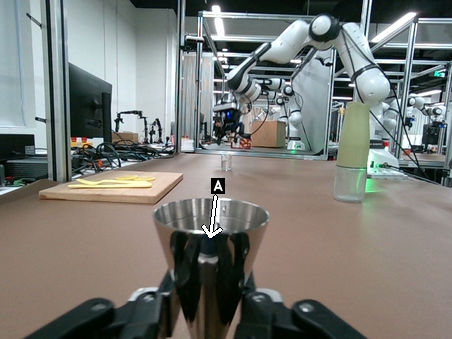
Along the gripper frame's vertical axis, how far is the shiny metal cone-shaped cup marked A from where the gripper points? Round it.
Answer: 0.05 m up.
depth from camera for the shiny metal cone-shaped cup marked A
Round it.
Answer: About 0.10 m.
